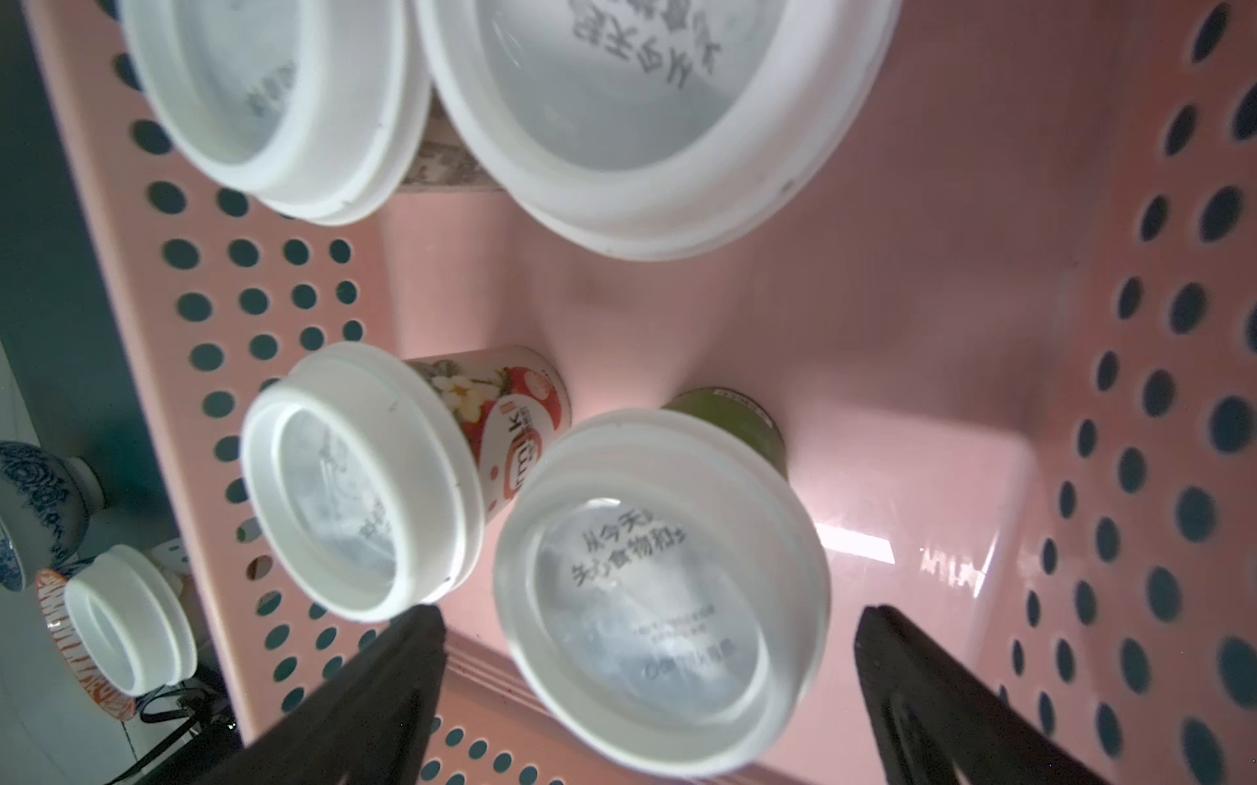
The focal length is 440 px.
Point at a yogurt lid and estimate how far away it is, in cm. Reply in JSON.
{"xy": [660, 574], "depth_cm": 8.6}
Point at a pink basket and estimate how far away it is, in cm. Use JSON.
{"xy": [984, 320], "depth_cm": 11.7}
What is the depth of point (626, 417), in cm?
8.6
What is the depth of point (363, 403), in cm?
10.2
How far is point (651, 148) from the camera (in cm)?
6.7
